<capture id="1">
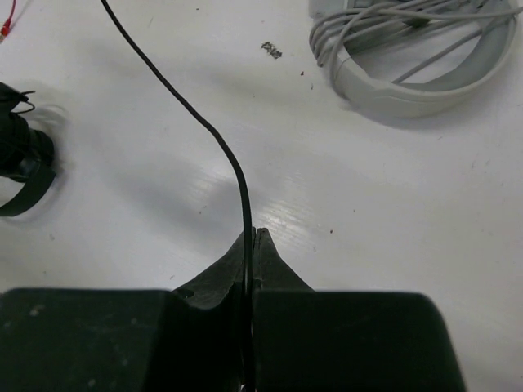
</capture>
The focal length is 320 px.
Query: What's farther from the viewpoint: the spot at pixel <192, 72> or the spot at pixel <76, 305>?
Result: the spot at pixel <192, 72>
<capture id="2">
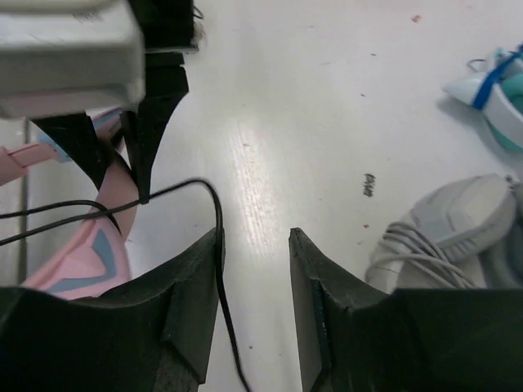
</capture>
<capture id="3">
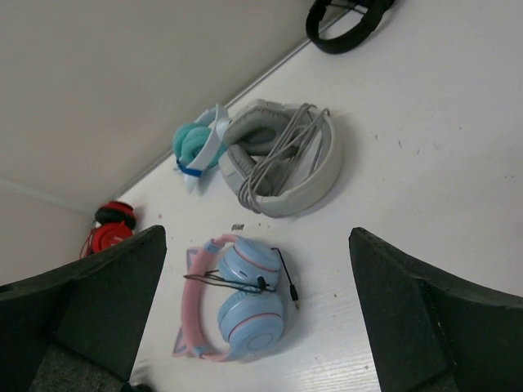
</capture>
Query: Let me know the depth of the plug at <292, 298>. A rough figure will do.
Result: 408 millimeters
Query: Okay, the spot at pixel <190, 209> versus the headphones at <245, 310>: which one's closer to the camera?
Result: the headphones at <245, 310>
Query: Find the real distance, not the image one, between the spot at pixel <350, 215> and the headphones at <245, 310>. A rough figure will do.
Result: 176 millimeters
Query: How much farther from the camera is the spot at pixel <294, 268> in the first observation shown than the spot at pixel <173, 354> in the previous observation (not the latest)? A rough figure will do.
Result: 237 millimeters
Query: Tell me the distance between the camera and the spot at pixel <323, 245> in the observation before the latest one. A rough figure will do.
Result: 348 millimeters
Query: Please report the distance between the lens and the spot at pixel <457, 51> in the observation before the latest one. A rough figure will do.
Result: 431 millimeters
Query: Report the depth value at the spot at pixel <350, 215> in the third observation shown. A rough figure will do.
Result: 415 millimeters
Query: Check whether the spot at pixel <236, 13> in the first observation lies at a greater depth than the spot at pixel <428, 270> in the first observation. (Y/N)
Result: Y
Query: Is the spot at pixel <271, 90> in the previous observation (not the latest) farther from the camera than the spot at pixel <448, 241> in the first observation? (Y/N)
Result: Y
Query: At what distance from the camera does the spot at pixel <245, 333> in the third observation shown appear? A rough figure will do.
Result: 363 millimeters
